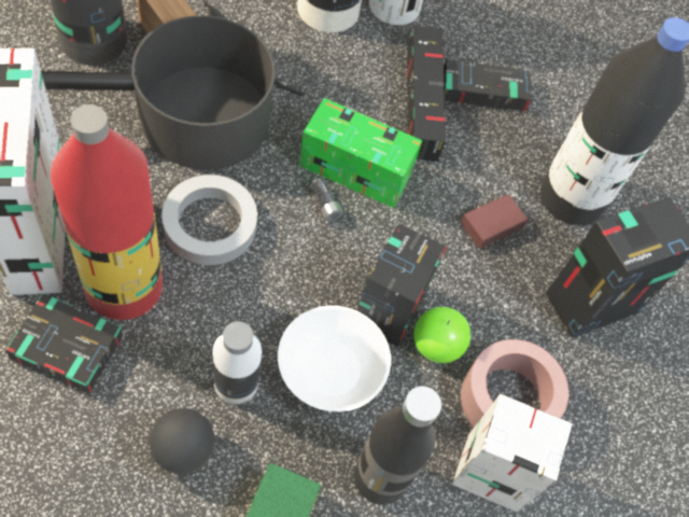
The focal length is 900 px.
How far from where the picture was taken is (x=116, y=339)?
98.2cm

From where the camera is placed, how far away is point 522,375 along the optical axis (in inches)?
40.81

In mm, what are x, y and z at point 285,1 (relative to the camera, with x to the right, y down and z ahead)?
(-83, -364, 1272)

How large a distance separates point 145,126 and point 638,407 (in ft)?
2.212

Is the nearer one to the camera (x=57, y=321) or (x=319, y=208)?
(x=57, y=321)

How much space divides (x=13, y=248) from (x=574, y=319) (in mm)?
626

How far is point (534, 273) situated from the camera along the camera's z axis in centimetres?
110.5

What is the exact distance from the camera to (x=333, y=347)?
1021mm

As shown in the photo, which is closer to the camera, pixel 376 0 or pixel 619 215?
pixel 619 215

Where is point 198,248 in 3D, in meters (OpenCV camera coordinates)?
(-0.169, -0.012, 1.039)

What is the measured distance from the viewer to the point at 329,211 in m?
1.085

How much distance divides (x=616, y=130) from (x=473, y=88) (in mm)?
268

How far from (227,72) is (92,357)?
17.29 inches

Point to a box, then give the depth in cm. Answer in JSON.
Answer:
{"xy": [359, 152], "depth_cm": 107.1}

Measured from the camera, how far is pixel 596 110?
98.9 cm

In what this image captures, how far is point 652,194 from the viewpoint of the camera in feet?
3.888

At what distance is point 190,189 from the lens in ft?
3.530

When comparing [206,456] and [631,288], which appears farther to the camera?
[631,288]

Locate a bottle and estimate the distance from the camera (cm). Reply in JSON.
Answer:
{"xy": [109, 215], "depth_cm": 81.9}
